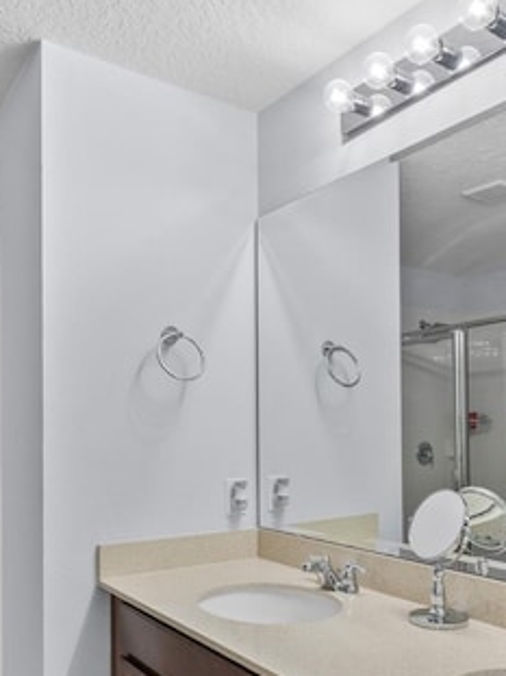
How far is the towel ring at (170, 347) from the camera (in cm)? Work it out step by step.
Edge pixels: (176, 326), (176, 382)
True size ≈ 17.1 cm
Apparent size = 382 - 326 = 56 px
Focal length ≈ 690 px
Distance from the camera = focal length · true size / apparent size = 690 · 17.1 / 56 = 210.7 cm
